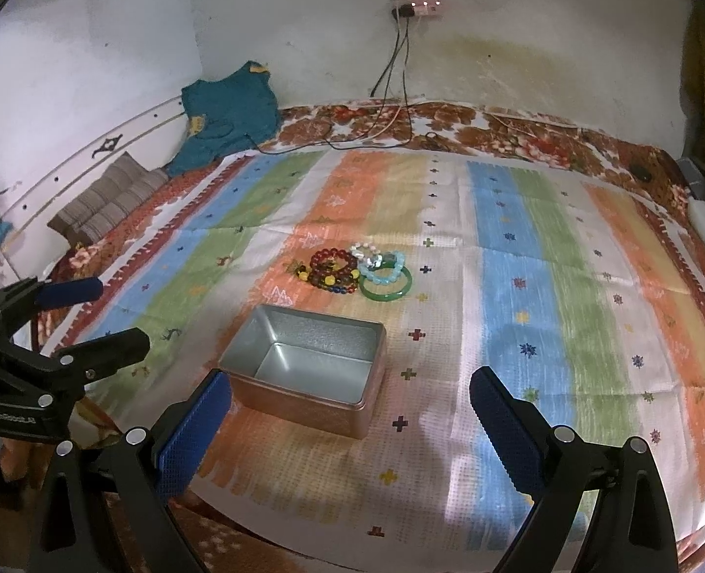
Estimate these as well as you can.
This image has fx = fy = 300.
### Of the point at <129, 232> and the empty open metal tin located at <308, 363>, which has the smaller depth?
empty open metal tin located at <308, 363>

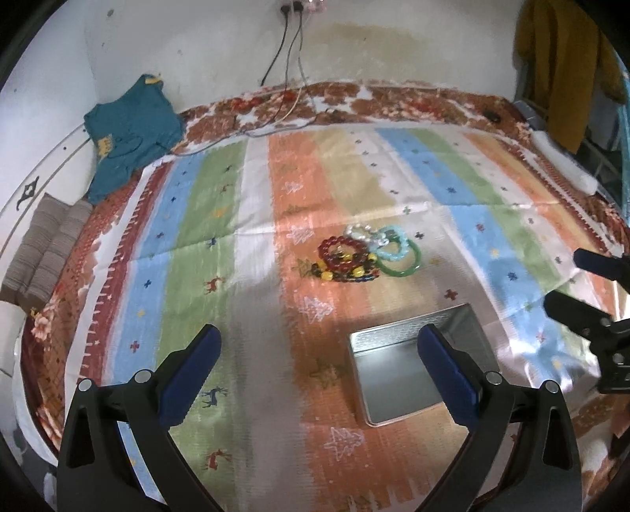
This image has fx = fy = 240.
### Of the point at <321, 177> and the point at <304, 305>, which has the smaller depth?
point at <304, 305>

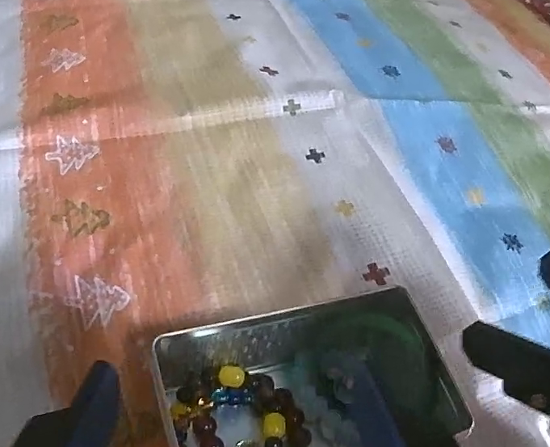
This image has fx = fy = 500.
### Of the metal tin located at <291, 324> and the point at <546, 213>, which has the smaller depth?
metal tin located at <291, 324>

